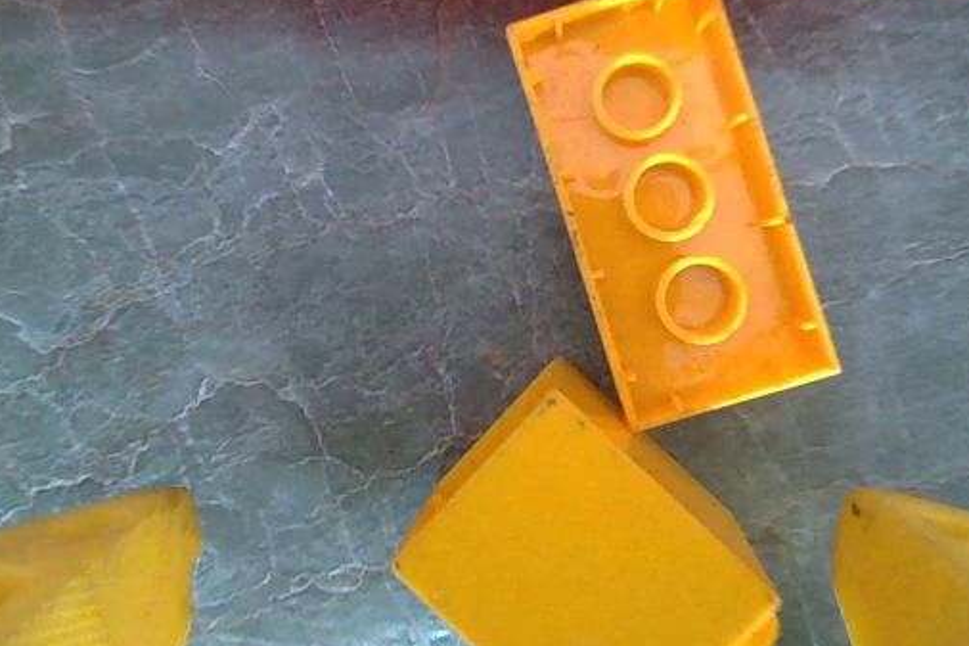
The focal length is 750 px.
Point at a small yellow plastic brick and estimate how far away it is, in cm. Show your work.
Location: (646, 115)
Edges: (569, 231), (772, 167)
Apparent size = √((772 − 569)² + (231 − 167)²) = 213 px
Actual size ≈ 3.1 cm
Distance = focal length × actual size ÷ apparent size = 750 × 3.1 ÷ 213 = 10.9 cm
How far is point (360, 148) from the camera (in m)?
0.13
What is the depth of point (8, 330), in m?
0.13
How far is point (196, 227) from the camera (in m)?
0.13
